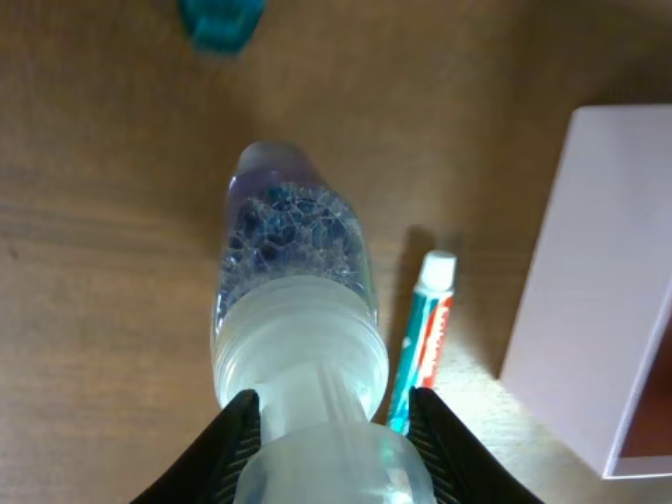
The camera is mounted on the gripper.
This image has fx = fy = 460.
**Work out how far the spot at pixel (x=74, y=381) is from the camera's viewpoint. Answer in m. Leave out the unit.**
0.238

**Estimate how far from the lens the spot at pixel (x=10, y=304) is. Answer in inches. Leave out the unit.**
8.6

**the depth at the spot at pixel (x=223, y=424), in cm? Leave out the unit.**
7.6

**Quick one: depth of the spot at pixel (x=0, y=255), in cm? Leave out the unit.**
21.3

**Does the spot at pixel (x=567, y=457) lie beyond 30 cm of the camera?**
Yes

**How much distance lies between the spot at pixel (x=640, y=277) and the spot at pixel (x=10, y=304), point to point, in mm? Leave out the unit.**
308

